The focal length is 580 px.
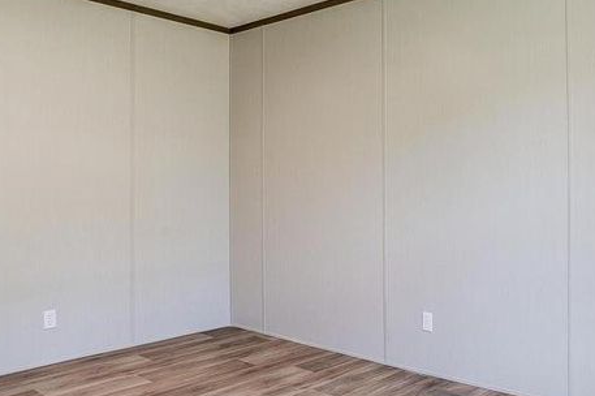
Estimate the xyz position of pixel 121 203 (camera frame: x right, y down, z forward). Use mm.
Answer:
(-1267, 43, 4679)

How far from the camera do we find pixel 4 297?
418 cm

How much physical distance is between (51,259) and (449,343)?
2.75 m

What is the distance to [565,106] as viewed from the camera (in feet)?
9.60

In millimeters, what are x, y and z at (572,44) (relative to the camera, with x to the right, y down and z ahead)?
(1465, -821, 2890)

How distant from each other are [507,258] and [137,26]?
327cm

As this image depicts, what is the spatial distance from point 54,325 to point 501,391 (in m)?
3.04

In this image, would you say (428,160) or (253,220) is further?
(253,220)

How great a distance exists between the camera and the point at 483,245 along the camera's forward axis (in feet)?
11.0

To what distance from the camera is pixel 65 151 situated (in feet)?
14.5

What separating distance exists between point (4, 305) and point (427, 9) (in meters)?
3.33

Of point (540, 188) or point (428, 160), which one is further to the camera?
point (428, 160)

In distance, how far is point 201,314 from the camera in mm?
5155

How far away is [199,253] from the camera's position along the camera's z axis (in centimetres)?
514

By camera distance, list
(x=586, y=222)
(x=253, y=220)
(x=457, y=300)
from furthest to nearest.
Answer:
(x=253, y=220) > (x=457, y=300) > (x=586, y=222)

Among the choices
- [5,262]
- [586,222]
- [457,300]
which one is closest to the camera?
[586,222]

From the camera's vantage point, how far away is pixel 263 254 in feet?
16.3

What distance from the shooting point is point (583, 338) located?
113 inches

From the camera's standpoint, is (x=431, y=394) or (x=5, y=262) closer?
(x=431, y=394)

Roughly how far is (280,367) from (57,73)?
2.53 meters

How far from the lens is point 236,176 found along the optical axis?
17.2 feet

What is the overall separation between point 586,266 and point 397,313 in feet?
4.53

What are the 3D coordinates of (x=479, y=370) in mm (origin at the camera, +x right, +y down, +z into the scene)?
(1105, 1048, 3388)
